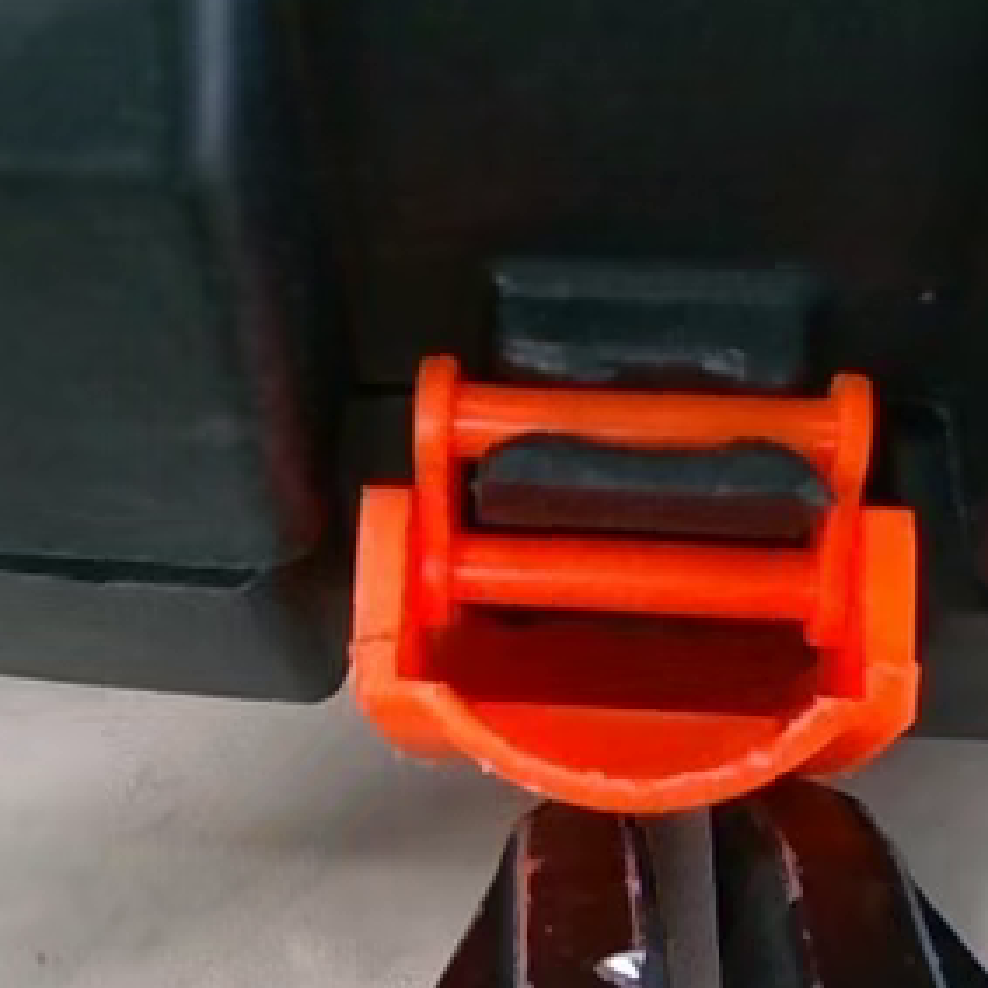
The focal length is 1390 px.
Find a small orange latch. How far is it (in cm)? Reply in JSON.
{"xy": [626, 675], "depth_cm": 7.5}
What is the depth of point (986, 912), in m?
0.099
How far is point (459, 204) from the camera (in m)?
0.063
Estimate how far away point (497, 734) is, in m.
0.072
